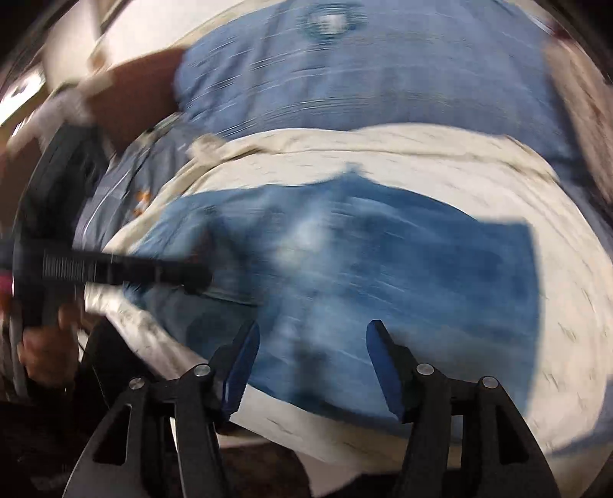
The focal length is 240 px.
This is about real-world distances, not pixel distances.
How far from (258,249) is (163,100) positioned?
83.8 centimetres

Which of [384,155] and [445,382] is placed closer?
[445,382]

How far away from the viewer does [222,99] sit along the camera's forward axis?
1.718 feet

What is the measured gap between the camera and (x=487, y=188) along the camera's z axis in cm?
22.2

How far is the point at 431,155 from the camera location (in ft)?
1.020

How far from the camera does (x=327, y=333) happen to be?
0.152 metres

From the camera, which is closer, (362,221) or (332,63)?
(362,221)

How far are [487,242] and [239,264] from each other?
221 millimetres

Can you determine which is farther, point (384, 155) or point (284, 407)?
point (384, 155)

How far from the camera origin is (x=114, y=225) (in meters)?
0.374

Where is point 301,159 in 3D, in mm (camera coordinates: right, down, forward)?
(-18, -187, 407)

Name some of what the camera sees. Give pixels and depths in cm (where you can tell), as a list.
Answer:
- pants (364,261): 17.4 cm
- cream sheet (555,238)

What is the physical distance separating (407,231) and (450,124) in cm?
38.2

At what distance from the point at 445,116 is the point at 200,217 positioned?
1.591ft

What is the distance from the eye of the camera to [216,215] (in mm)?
240

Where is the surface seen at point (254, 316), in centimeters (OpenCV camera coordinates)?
(-4.4, 4.2, 17.4)

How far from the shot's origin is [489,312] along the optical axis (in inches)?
5.01

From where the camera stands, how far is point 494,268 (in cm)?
14.4
